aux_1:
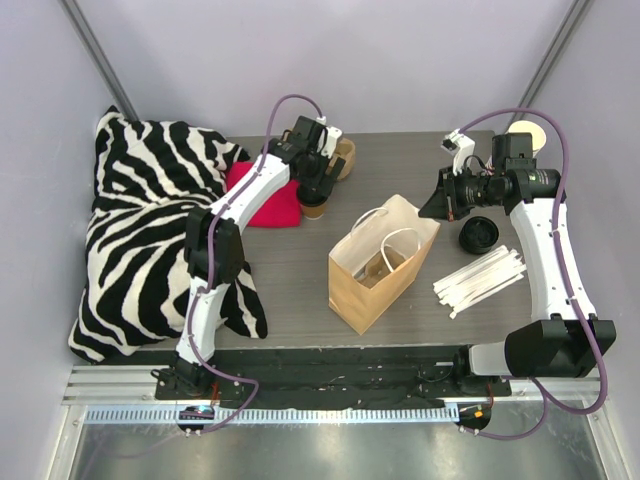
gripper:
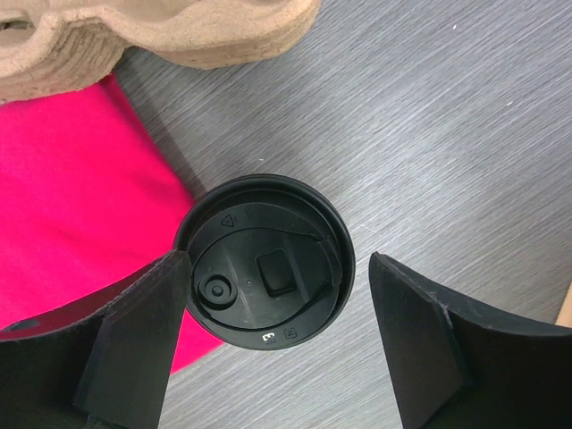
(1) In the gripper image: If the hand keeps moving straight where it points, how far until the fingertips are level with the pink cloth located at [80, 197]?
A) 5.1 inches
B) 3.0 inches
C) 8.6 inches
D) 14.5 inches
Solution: B)
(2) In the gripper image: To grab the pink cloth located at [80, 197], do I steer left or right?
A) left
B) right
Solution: A)
